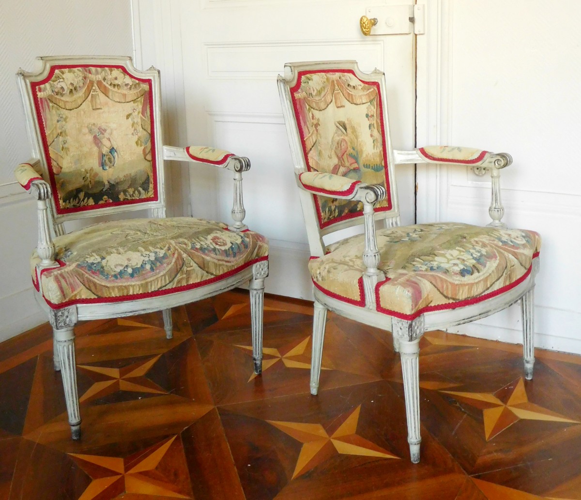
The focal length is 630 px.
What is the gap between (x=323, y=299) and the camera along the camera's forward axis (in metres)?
1.65

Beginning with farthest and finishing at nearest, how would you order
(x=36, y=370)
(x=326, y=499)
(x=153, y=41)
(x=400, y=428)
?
(x=153, y=41) > (x=36, y=370) > (x=400, y=428) > (x=326, y=499)

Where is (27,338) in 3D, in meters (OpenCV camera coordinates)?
(-0.94, 0.32, 2.26)

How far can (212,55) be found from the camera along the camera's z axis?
8.18 feet

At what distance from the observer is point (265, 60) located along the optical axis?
2379mm

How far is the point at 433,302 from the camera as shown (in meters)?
1.46

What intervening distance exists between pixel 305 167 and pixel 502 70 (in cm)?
75

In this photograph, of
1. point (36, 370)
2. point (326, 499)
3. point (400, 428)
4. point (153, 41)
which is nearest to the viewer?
point (326, 499)

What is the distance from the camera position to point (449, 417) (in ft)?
5.65

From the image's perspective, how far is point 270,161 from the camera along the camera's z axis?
2479mm

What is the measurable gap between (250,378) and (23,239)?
1.01 m

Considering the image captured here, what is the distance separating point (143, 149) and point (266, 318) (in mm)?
811

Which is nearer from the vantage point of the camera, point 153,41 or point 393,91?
point 393,91

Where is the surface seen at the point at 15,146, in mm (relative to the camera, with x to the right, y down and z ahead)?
(-961, -362, 2219)

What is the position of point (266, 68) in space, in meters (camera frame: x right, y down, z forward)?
(-0.09, -0.68, 2.38)

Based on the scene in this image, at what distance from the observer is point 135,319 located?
7.95ft

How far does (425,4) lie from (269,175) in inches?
33.5

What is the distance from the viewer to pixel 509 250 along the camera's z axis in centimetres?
161

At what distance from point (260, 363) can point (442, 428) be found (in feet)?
1.93

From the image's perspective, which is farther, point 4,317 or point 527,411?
point 4,317

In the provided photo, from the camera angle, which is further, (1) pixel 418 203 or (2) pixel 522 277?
(1) pixel 418 203

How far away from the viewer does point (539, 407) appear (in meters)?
1.76

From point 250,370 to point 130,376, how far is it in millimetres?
373
